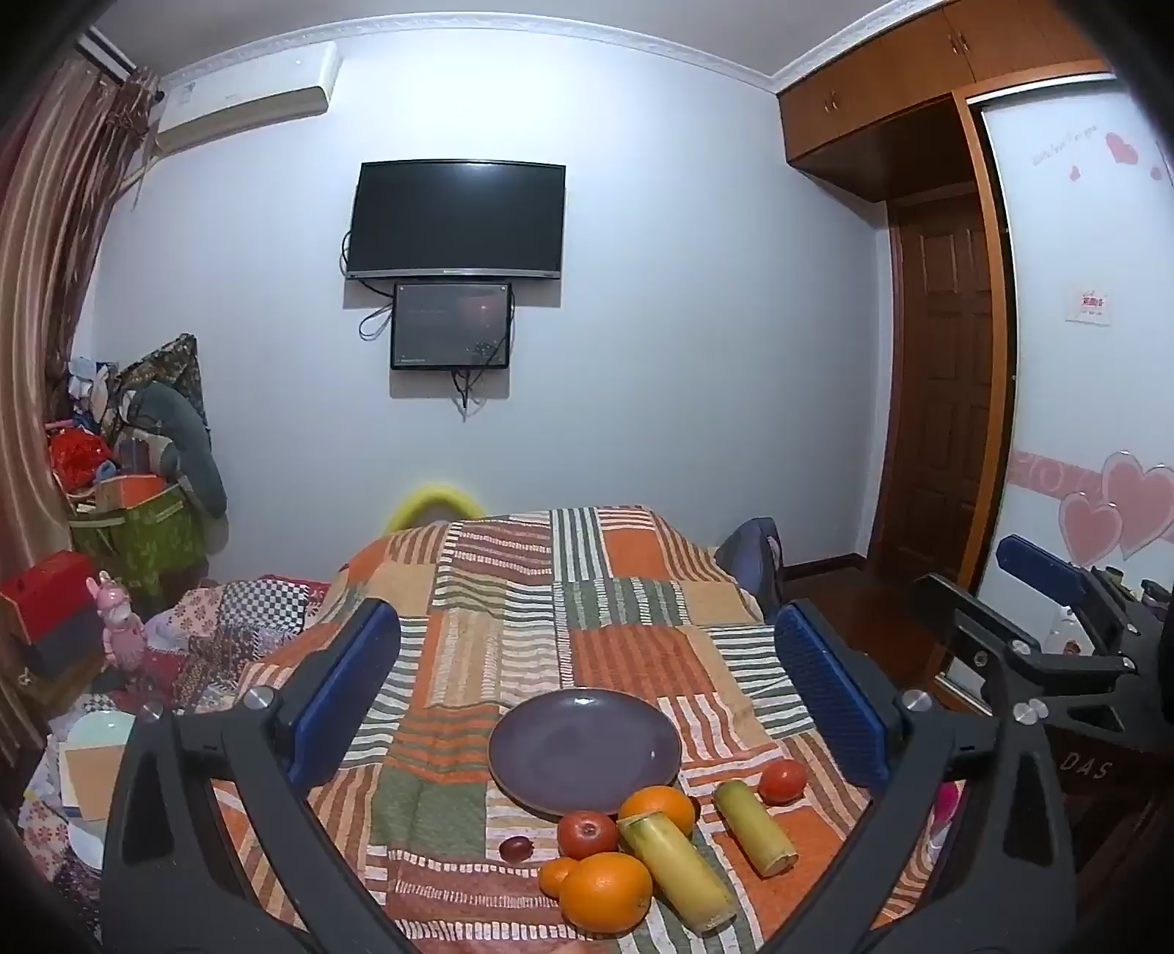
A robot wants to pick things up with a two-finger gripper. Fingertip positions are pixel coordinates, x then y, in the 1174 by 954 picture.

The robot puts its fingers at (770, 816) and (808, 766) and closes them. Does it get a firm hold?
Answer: Yes

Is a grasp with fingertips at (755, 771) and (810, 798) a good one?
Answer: Yes

